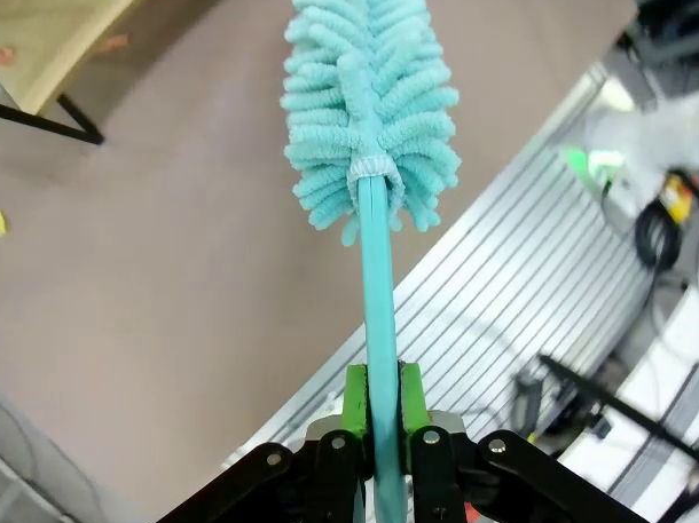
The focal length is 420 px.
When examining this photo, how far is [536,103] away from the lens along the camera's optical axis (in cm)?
51.5

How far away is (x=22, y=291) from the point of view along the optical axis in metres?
0.44

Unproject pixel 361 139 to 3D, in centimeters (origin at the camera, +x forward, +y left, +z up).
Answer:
(13.1, -0.4, 4.0)

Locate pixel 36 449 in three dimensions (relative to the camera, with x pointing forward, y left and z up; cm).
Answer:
(130.4, 137.1, -80.6)

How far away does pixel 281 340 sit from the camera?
50.4 centimetres

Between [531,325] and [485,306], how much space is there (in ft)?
0.36

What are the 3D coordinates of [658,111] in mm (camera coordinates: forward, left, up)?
(505, -493, 245)

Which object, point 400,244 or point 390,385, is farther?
point 400,244

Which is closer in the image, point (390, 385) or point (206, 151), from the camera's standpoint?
point (390, 385)

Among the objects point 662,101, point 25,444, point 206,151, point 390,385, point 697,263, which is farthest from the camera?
point 25,444

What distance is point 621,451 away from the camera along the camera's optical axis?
0.67 meters

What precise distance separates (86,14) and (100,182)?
22.3 centimetres

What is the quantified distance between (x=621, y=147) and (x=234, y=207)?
2.081 ft

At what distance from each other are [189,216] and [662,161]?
0.72m

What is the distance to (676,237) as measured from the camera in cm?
73.0

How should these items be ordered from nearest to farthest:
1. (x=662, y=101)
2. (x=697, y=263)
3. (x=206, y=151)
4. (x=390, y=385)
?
(x=390, y=385)
(x=206, y=151)
(x=662, y=101)
(x=697, y=263)

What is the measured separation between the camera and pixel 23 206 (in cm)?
42.6

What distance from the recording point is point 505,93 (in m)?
0.51

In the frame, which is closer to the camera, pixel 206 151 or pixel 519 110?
pixel 206 151

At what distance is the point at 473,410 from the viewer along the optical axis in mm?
714

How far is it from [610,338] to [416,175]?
829mm

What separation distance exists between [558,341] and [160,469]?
728 mm

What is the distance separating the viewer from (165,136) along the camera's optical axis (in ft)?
1.47
